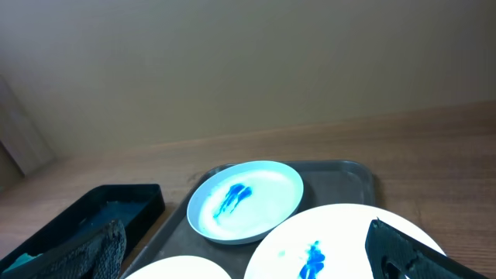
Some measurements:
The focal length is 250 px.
Q1. In gripper-forward terms, how far away is the plate located at (246, 198) from the tips?
A1. 26.0 centimeters in the pointing direction.

Q2. The tray located at (338, 180): left or right of the hand?
A2. Hmm, right.

Q3. How far ahead of the fingertips is the tray located at (338, 180), measured along the gripper's pointing direction?
A3. 25.9 centimeters more.

